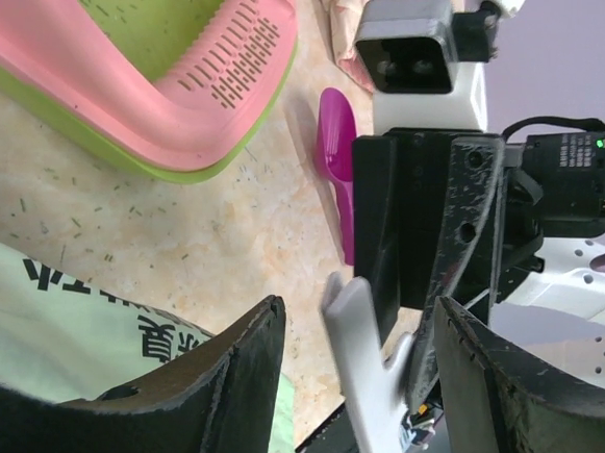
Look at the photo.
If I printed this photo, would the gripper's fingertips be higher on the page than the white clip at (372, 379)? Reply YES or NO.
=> YES
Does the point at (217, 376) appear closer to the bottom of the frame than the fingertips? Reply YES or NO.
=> YES
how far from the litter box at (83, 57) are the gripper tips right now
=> approx 10.1 in
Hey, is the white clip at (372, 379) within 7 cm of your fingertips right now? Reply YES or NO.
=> YES
